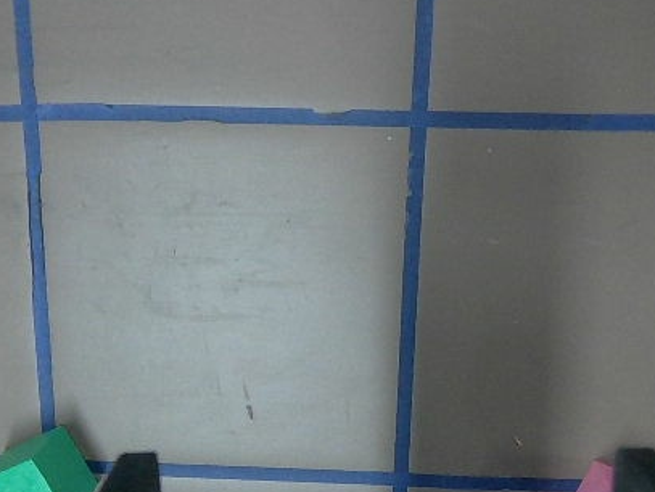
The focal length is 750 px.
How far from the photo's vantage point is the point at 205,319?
48.6 cm

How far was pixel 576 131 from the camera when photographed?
45.2cm

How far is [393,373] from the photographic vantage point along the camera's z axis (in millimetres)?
485

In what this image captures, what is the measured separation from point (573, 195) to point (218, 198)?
0.715ft

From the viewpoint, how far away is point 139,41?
457 millimetres

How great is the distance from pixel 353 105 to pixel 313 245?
0.09 meters

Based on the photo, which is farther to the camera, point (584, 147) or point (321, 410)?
point (321, 410)

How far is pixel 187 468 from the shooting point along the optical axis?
0.51 meters

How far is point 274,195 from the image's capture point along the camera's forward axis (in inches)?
18.46

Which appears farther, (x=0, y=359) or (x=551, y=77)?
(x=0, y=359)

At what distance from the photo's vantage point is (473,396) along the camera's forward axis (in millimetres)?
485

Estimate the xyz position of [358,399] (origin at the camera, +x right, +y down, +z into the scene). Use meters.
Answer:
(0.020, 0.101, 0.490)

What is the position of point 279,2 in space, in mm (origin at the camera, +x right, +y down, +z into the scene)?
(-28, -143, 448)

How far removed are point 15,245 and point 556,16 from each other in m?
0.36

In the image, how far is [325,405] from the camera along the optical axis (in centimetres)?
49.2

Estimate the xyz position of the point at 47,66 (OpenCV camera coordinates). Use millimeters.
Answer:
(-170, -108, 462)

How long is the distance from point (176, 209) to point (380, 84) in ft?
0.48

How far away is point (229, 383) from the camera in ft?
1.62

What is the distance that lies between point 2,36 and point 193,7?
0.389ft

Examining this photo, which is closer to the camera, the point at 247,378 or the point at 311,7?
the point at 311,7

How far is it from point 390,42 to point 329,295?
15.8 cm
